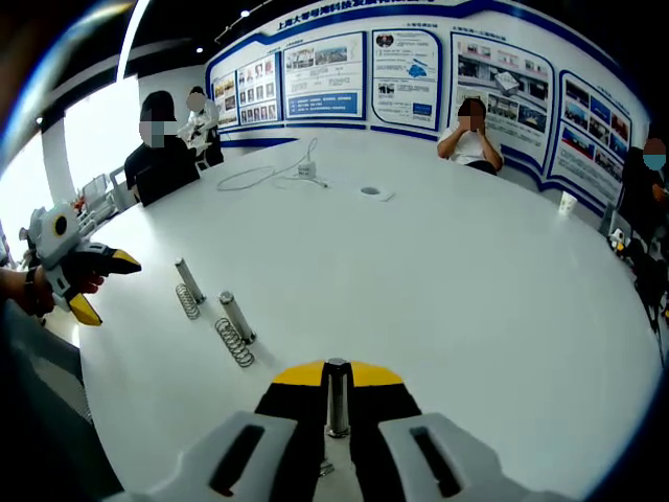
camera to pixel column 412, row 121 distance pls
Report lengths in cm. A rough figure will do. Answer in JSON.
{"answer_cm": 168}
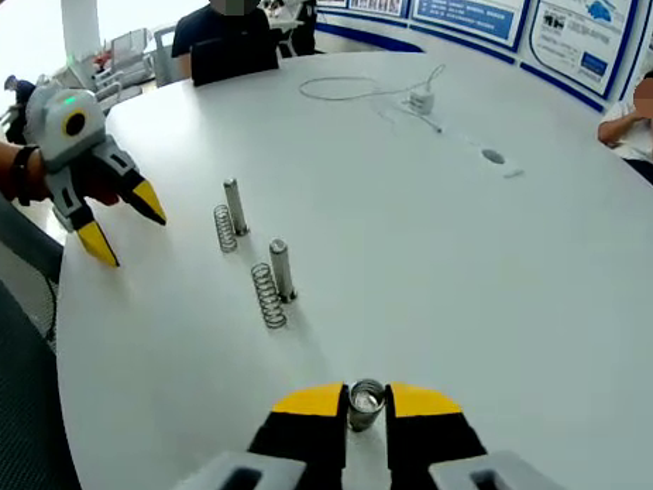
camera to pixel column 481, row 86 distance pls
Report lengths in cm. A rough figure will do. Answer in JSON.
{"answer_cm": 69}
